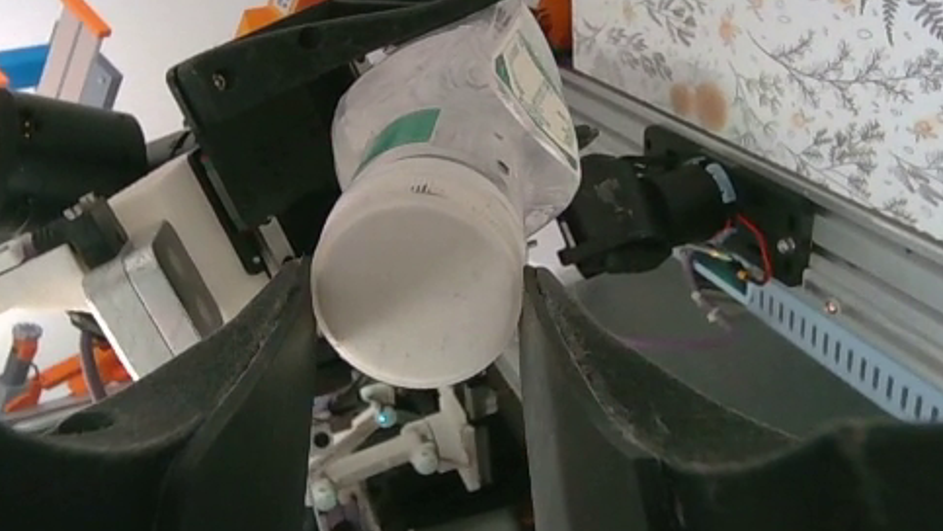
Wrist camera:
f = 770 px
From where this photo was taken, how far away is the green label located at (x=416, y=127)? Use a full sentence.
Looking through the camera, the green label located at (x=416, y=127) is about 18.2cm away.
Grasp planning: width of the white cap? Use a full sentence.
The white cap has a width of 3.7cm.
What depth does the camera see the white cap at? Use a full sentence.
The white cap lies at roughly 13.5cm from the camera.
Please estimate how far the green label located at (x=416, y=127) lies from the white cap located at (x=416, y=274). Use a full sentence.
Between the green label located at (x=416, y=127) and the white cap located at (x=416, y=274), the distance is 5.4cm.
